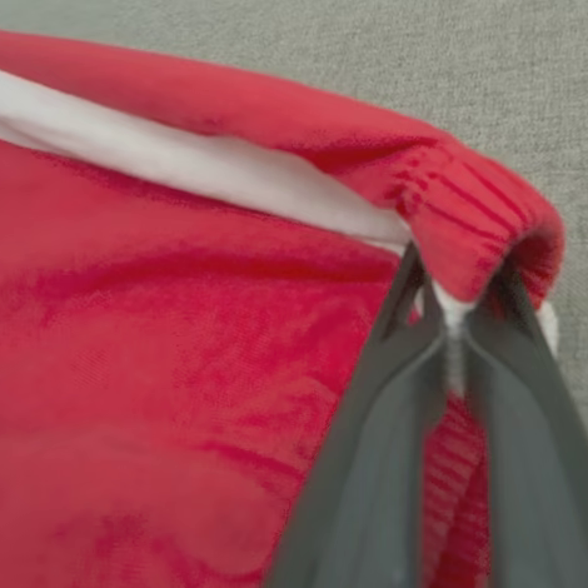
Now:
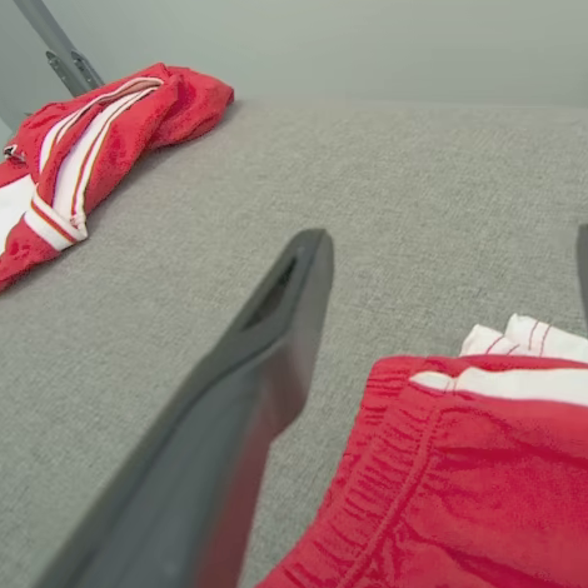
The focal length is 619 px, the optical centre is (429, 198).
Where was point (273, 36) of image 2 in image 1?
out of view
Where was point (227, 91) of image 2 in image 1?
out of view
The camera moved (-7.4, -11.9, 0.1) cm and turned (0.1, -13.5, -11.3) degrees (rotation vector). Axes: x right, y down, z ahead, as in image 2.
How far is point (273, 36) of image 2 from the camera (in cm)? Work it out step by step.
Match in image 1: out of view, so can't triangulate
Estimated depth ~ 86.1 cm
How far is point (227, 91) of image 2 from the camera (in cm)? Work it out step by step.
Match in image 1: out of view, so can't triangulate
Estimated depth ~ 49.8 cm
